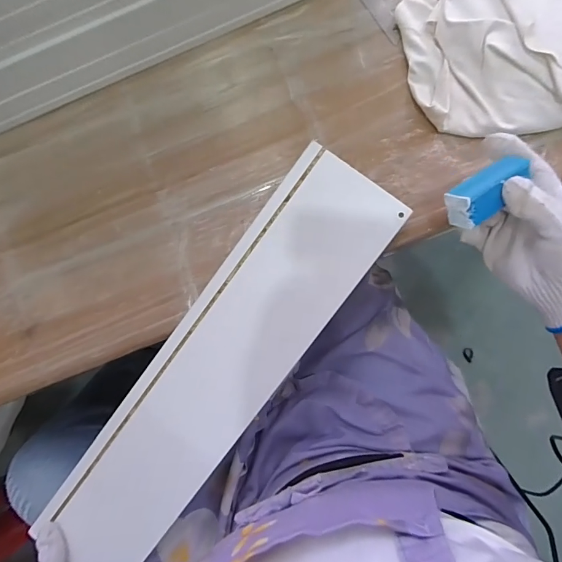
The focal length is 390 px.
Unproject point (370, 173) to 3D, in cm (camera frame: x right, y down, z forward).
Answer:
(9.5, -11.4, 40.4)

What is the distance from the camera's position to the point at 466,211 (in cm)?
30.1

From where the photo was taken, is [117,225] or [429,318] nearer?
[117,225]

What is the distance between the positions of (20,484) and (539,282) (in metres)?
0.612

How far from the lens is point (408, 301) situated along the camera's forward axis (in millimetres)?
1149

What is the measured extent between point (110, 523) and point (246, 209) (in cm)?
36.9

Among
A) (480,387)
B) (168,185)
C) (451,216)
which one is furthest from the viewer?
(480,387)

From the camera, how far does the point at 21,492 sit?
1.604ft

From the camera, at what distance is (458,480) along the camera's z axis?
399mm

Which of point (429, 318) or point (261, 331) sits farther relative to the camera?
point (429, 318)

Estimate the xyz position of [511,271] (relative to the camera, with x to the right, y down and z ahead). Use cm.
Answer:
(20.6, -0.9, 33.9)

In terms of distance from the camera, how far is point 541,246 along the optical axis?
305 millimetres

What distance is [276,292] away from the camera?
386 millimetres

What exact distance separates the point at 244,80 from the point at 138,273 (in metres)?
0.242

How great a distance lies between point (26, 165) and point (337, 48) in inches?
14.63

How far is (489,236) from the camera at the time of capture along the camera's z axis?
0.357 m

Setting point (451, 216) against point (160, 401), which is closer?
point (451, 216)

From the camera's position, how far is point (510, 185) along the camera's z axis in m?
0.297

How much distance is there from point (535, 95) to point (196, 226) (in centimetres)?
35.9

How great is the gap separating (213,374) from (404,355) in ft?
0.733

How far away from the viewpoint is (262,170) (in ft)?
1.354

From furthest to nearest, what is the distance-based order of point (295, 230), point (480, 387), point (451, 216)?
point (480, 387) → point (295, 230) → point (451, 216)

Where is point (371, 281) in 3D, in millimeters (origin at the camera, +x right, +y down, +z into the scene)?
(115, -1, 487)
